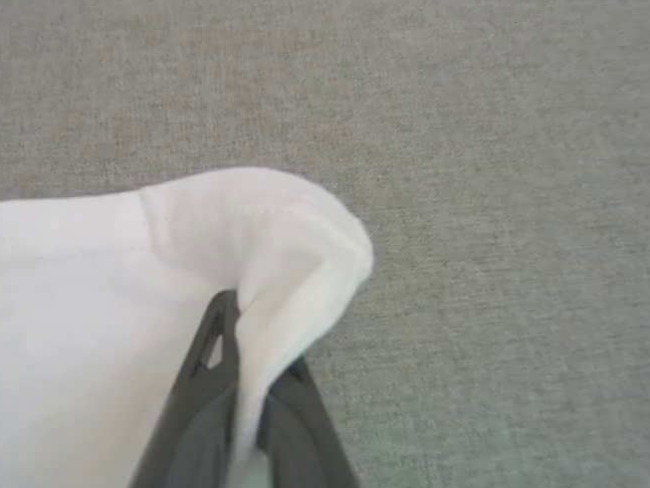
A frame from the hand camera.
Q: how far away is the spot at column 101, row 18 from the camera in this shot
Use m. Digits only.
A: 0.149
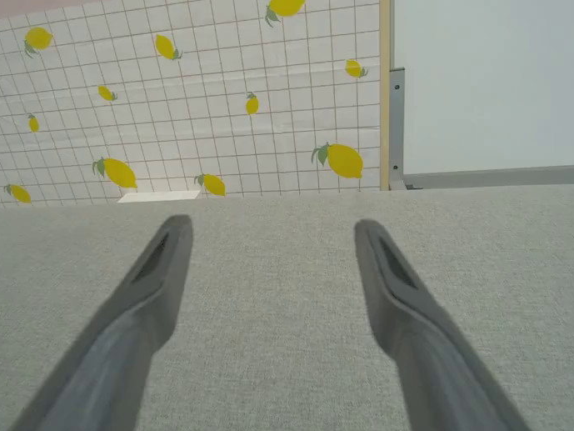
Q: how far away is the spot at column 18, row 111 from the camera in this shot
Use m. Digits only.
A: 1.018
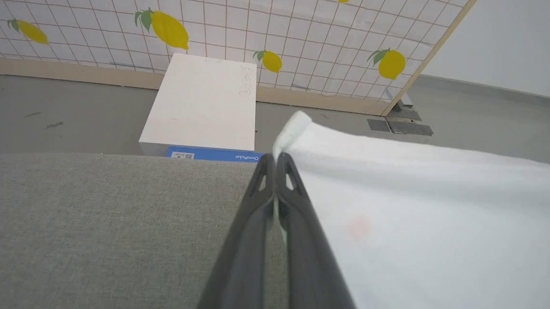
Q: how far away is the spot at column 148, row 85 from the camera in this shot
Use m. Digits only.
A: 0.685
